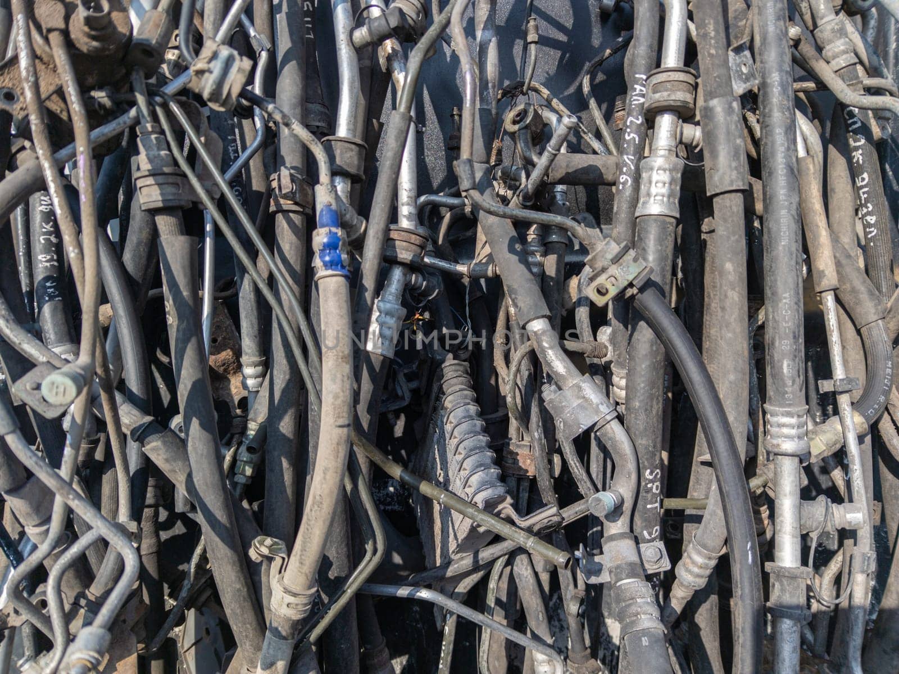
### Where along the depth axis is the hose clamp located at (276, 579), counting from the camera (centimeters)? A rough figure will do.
It's 39 cm away.

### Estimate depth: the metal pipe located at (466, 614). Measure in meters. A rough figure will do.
The metal pipe located at (466, 614) sits about 0.43 m away.

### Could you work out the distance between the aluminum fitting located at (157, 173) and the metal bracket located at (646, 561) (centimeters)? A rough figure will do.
It's about 36 cm.

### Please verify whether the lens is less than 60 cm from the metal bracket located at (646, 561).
Yes.

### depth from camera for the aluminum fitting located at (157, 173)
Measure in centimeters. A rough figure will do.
39 cm from the camera.

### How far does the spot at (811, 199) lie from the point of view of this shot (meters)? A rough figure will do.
I'd say 0.47 m.

